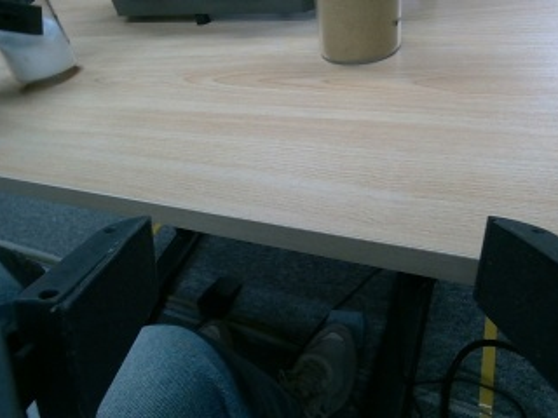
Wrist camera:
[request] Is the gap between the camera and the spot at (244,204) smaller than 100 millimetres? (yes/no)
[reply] No
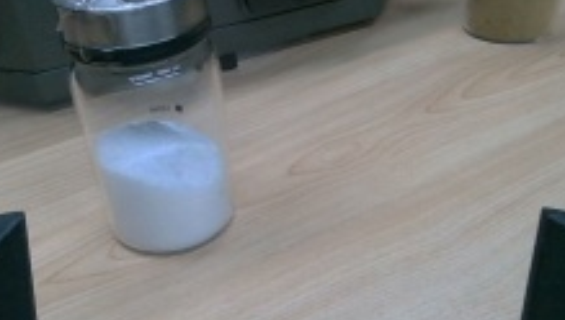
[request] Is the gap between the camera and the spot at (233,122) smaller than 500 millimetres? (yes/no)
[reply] Yes
